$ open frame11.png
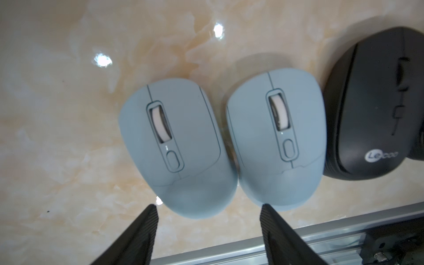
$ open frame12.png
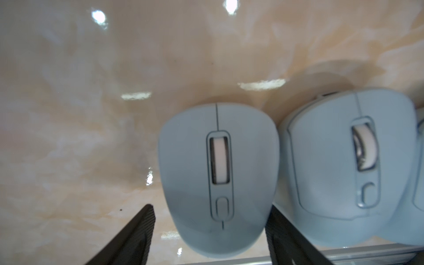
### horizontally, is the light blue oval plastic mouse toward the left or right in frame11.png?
Right

